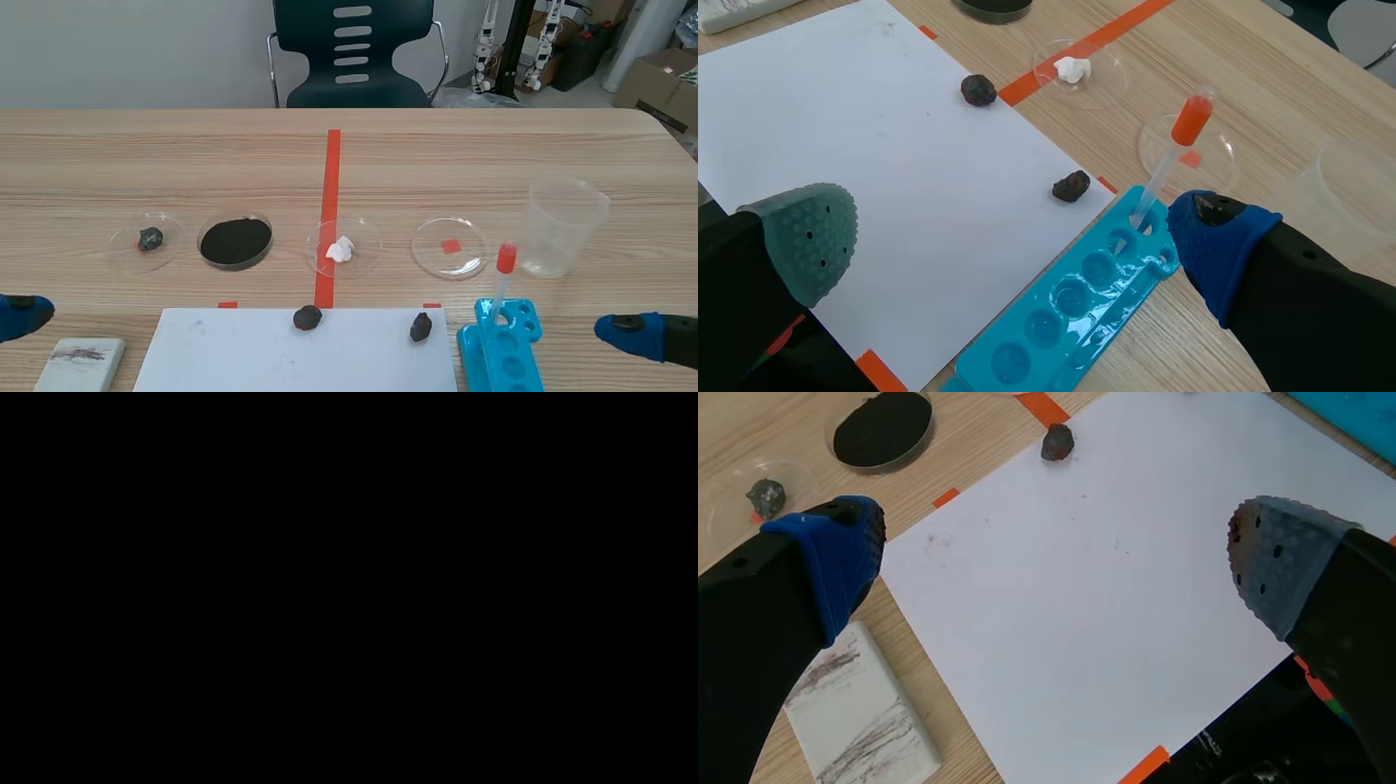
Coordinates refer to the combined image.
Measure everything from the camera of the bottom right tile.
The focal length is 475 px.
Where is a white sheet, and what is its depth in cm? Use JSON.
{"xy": [1107, 571], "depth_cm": 29.6}
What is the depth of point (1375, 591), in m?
0.074
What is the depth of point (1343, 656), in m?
0.083
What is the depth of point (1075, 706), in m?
0.262
